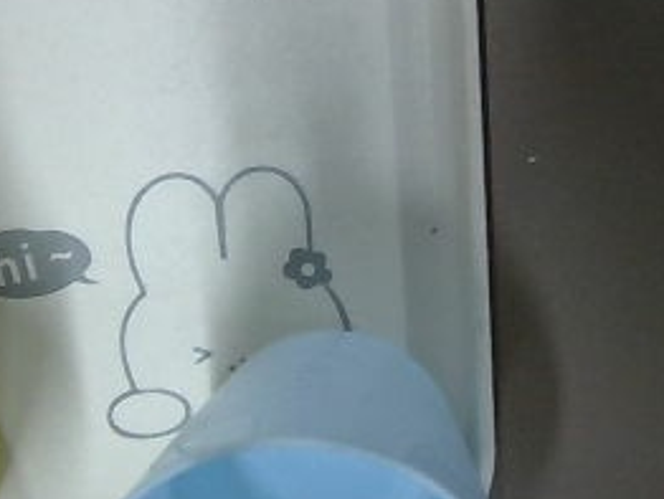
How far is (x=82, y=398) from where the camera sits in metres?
0.279

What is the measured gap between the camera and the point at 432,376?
0.268m

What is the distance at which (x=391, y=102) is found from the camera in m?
0.255

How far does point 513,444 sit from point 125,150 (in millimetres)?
112

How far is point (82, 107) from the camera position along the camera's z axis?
0.855ft

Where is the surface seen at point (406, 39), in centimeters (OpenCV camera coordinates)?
(1.6, -4.5, 25.1)

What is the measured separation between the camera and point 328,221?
26.3 centimetres

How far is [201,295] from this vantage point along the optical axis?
0.886ft

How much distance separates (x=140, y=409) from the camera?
279 millimetres

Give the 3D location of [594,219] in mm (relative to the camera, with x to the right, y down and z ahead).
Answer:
(59, -7, 260)

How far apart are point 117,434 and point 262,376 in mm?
58

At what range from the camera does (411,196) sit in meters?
0.260

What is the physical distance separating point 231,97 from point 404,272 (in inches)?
2.15

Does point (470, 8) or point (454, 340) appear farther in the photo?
point (454, 340)

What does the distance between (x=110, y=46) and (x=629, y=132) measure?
115 millimetres

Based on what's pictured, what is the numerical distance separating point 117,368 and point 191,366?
0.056 ft

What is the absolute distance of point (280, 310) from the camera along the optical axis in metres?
0.270

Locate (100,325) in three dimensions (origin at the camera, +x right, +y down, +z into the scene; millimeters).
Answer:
(-53, 17, 274)

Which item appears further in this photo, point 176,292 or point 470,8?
point 176,292

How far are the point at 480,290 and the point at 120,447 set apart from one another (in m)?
0.093
